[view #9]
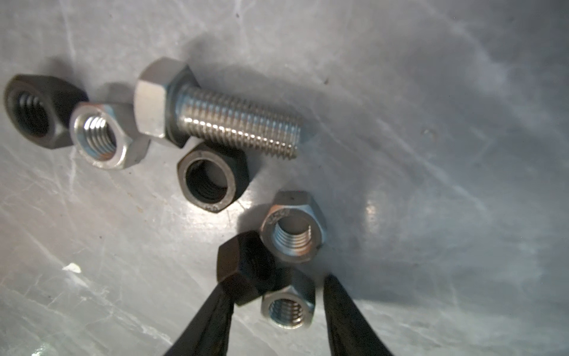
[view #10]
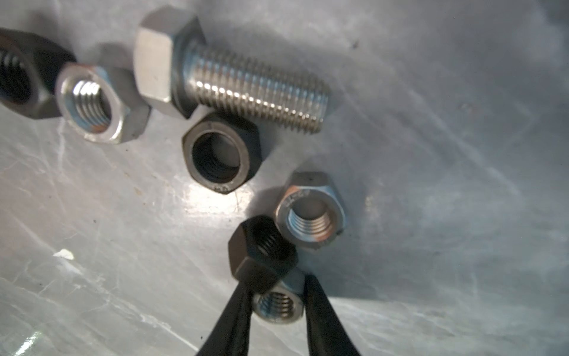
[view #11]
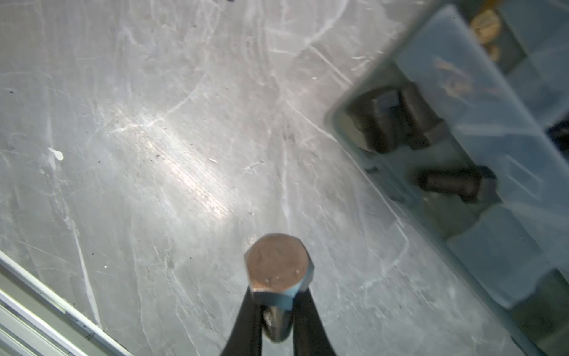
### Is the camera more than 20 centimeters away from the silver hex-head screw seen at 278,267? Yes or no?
no

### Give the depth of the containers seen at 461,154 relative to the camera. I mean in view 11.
It's roughly 15.0 centimeters from the lens.

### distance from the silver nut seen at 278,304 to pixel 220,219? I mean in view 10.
Somewhere around 4.4 centimeters.

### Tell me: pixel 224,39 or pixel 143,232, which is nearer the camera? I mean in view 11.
It looks like pixel 224,39 is nearer.

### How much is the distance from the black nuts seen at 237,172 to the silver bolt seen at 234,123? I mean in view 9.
The distance is about 1.6 centimeters.

